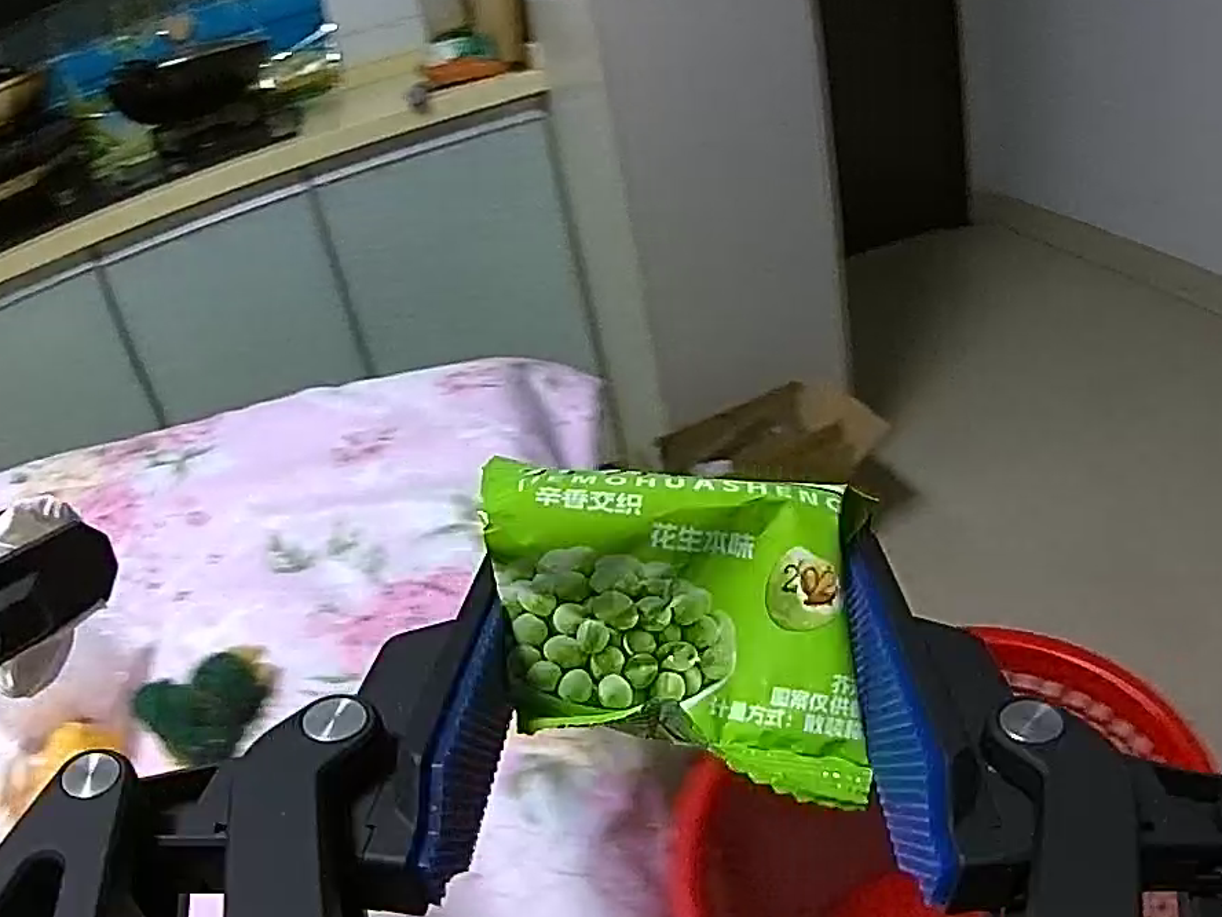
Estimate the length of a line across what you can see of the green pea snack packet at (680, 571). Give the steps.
Real size ≈ 3.4 cm
Edges: (667, 736), (689, 475)
Size in the image = √((689 − 667)² + (736 − 475)²) = 262 px
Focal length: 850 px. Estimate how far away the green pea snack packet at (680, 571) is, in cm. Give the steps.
Distance = focal length × real size ÷ size in the image = 850 × 3.4 ÷ 262 = 11.0 cm
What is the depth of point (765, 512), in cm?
10.8
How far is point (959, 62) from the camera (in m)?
2.267
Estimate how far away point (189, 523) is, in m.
0.453
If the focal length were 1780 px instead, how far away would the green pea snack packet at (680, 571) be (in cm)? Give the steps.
Distance = focal length × real size ÷ size in the image = 1780 × 3.4 ÷ 262 = 23.1 cm
